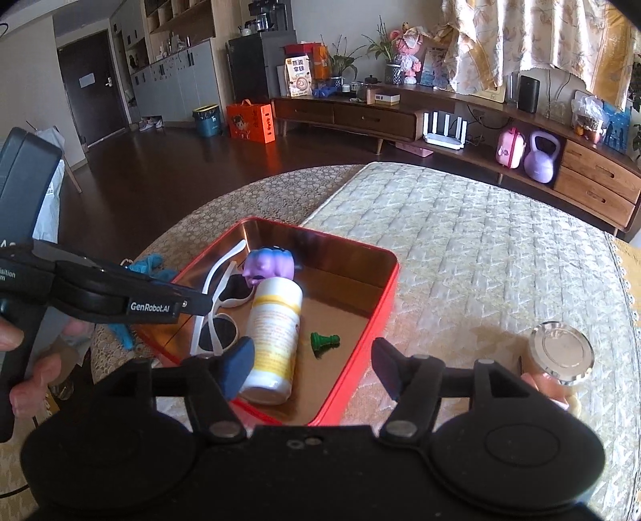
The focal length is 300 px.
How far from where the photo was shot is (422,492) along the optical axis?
0.127 feet

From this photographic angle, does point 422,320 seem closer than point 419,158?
Yes

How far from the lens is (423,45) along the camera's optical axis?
1362 millimetres

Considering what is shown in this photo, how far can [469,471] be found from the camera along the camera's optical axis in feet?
0.131

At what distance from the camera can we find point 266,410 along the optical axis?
22.8 centimetres

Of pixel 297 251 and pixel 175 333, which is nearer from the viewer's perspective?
pixel 175 333

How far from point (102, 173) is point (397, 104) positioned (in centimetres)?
285.9

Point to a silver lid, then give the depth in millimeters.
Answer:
[561, 352], 191 millimeters

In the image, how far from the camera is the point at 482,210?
0.427 metres

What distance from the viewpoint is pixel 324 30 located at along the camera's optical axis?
1697mm

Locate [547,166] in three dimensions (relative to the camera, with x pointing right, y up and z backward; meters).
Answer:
(1.175, 0.543, -1.095)

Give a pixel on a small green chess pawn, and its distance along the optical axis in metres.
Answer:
(324, 341), 0.267 metres

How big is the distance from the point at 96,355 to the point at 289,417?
25.4 cm

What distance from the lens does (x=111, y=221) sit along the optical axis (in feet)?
5.241

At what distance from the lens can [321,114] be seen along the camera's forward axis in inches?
72.77

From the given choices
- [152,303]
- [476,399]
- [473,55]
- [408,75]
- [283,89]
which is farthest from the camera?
[283,89]

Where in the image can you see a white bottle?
(274, 341)

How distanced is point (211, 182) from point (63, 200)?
1884 mm

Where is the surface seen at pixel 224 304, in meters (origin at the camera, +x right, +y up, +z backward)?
(-0.096, -0.033, -0.307)

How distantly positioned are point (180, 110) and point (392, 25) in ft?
8.497
